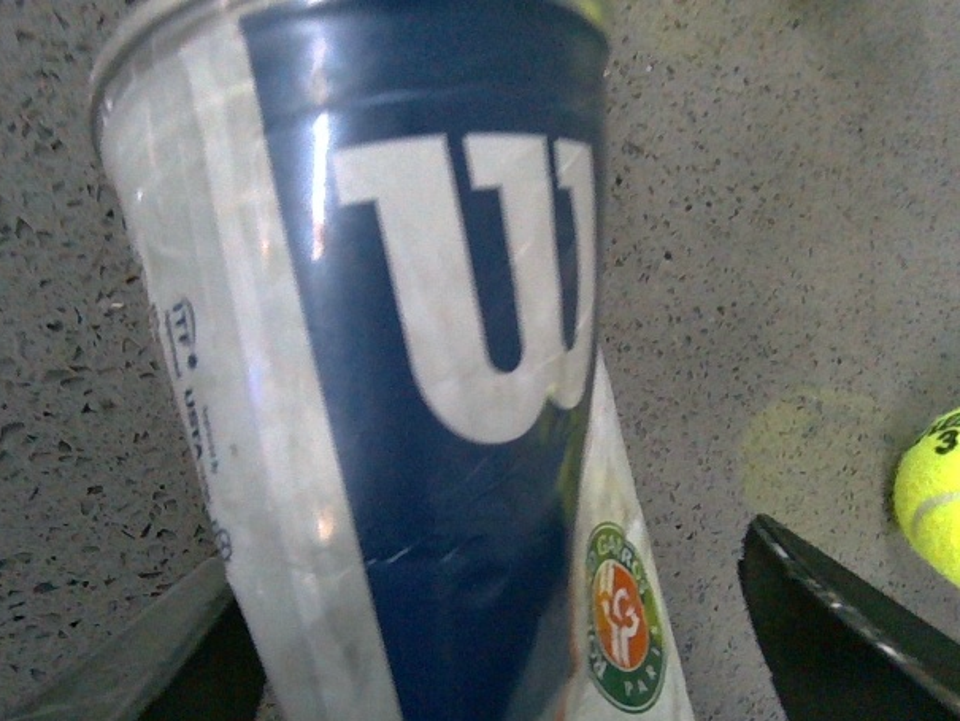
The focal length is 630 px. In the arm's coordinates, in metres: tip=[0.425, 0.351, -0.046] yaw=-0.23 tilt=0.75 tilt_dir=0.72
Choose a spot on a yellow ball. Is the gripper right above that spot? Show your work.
Yellow ball: at (925, 491)
Spot straight below the gripper: (391, 501)
Offset right in the picture ~ 0.178 m
Offset up in the picture ~ -0.002 m
Picture right, in the arm's axes = (cos(yaw), sin(yaw)) = (cos(-0.23), sin(-0.23)) = (0.974, -0.228)
Picture up, in the arm's axes = (-sin(yaw), cos(yaw)) = (0.228, 0.974)
Move = offset right * picture right + offset up * picture up = 0.178 * (0.974, -0.228) + (-0.002) * (0.228, 0.974) = (0.173, -0.043) m
New position = tip + move = (0.425, 0.351) + (0.173, -0.043) = (0.598, 0.308) m
Length of the move = sqrt(0.173**2 + (-0.043)**2) = 0.178 m
Lined up (within 0.02 m)? 0.178 >= 0.02, so no
